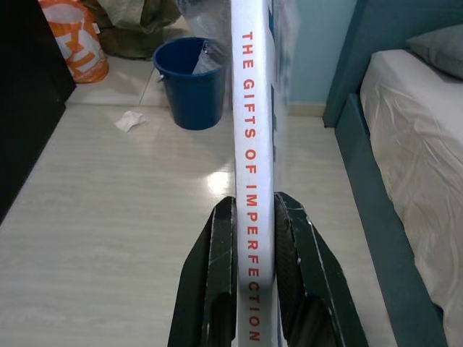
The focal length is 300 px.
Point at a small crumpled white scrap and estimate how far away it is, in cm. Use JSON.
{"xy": [129, 119], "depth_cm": 125.2}
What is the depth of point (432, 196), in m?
0.622
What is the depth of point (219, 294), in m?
0.065
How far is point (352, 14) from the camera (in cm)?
97.3
